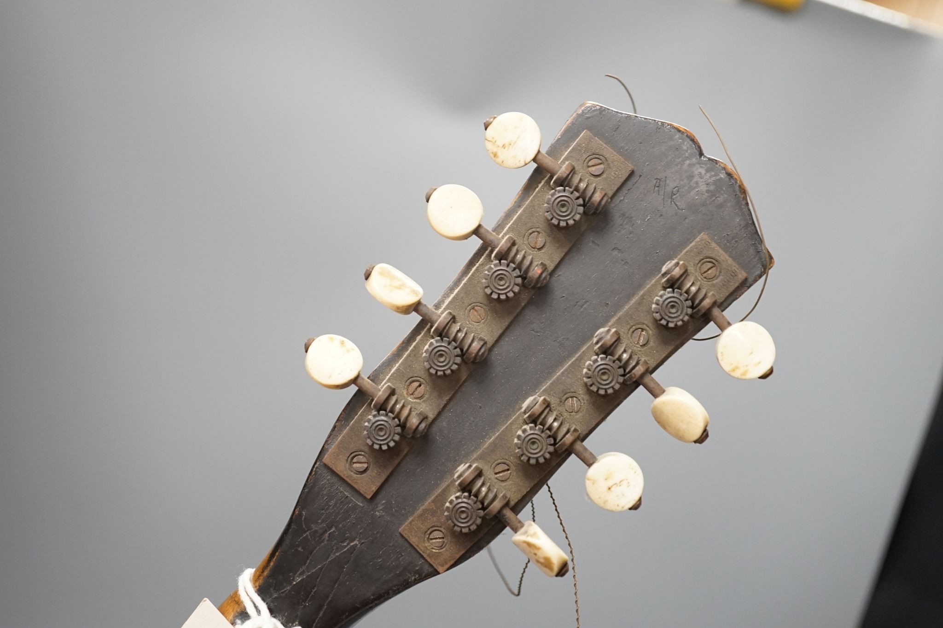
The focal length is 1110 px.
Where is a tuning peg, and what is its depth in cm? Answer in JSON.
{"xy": [345, 373], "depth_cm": 35.4}
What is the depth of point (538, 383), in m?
0.360
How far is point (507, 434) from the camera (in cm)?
36.0
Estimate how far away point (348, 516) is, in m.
0.371
